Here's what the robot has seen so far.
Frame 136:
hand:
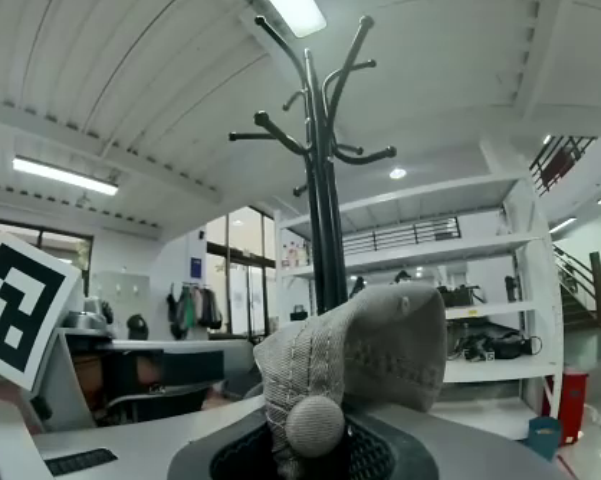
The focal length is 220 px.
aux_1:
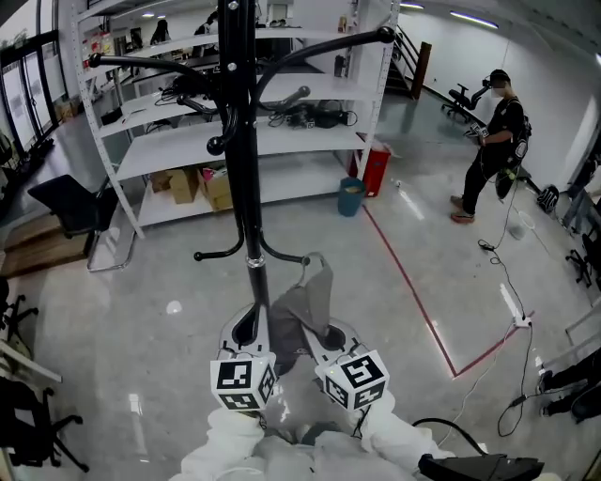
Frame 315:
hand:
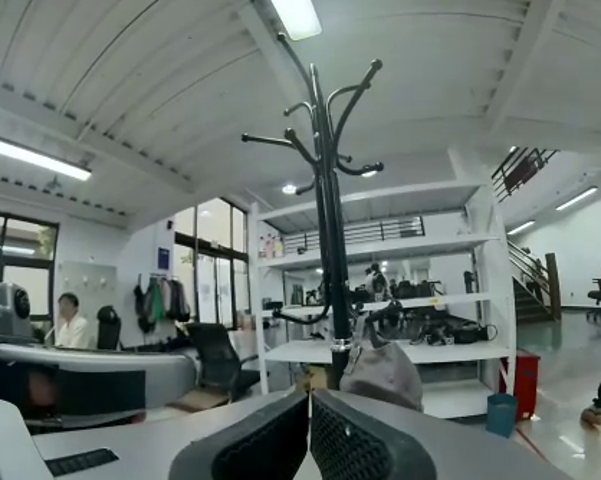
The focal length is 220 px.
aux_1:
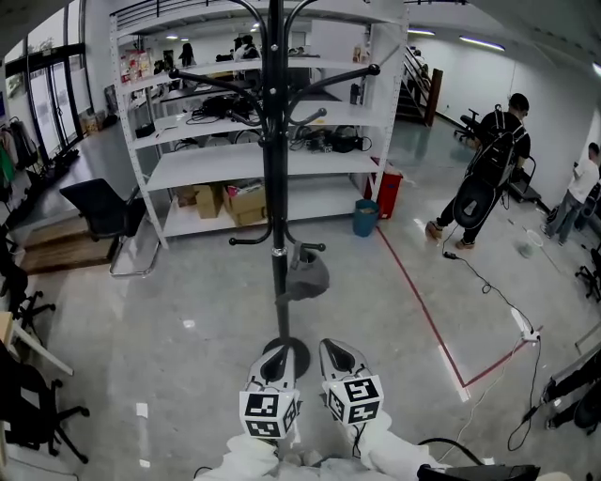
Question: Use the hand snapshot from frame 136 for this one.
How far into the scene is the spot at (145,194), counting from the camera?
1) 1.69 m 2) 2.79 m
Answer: 2

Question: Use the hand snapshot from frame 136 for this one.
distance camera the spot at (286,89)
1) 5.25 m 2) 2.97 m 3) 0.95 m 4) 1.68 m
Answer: 4

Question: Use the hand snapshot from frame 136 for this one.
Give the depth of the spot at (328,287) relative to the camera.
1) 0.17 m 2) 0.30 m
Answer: 2

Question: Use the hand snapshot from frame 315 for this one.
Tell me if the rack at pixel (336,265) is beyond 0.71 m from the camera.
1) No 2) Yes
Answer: 1

